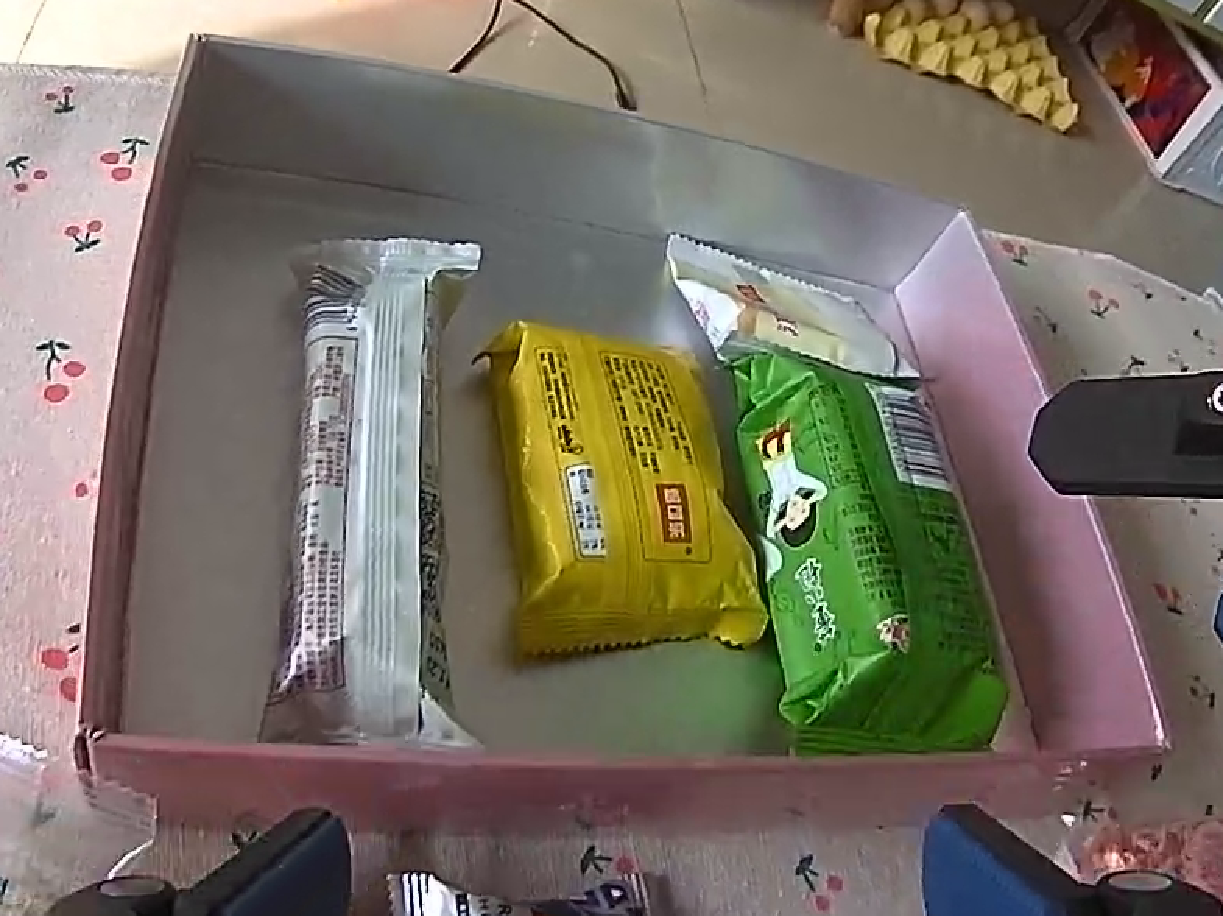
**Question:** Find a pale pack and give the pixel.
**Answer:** [779, 309]

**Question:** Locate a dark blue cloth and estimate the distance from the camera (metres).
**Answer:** I can't spot any dark blue cloth.

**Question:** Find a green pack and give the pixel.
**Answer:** [865, 574]

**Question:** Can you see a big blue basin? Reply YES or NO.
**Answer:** NO

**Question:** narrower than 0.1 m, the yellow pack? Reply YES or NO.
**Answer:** YES

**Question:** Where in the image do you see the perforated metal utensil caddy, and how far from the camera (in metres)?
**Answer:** I can't answer that: there isn't a perforated metal utensil caddy in the photo.

